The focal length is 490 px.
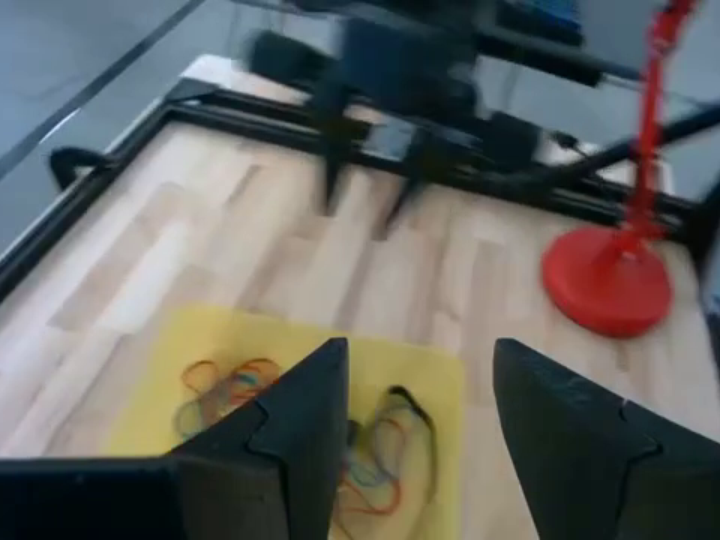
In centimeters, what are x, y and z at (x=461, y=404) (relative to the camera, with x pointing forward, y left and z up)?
(45.6, -9.6, -12.7)

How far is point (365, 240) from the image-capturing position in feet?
1.899

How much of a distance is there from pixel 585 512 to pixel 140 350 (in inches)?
18.43

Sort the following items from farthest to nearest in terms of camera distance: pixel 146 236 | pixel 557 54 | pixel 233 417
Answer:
pixel 557 54, pixel 146 236, pixel 233 417

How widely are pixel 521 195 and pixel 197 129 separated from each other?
453 millimetres

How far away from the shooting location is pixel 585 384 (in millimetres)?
78

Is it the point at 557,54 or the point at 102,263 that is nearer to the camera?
the point at 102,263

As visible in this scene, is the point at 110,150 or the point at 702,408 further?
the point at 110,150

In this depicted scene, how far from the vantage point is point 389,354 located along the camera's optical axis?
484 millimetres

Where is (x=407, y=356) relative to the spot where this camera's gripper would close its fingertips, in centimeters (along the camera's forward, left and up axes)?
(37.6, -3.3, -6.6)

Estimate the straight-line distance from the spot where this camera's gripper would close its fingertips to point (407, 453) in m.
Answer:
0.345

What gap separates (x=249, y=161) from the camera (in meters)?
0.652

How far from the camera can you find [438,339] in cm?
49.9

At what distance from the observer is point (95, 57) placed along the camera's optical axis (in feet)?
7.590

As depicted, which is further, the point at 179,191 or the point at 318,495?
the point at 179,191

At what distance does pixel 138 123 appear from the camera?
2.132ft

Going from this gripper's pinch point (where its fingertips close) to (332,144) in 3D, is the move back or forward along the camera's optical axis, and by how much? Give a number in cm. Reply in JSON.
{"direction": "forward", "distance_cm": 19.2}

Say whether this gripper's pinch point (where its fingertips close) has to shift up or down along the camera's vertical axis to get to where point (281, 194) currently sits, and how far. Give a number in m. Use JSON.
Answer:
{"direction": "up", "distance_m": 0.115}

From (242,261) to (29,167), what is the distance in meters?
1.721

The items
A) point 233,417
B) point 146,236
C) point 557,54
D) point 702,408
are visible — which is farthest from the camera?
point 557,54

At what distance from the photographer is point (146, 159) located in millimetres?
636

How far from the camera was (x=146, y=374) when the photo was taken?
0.451 meters

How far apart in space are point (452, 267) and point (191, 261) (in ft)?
0.962

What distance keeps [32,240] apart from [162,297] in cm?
15.5

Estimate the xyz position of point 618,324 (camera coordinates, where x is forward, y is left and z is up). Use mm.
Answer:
(505, -276, -58)

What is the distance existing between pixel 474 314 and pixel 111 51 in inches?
98.94

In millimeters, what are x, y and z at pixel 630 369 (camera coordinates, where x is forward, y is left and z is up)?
(493, -283, -104)
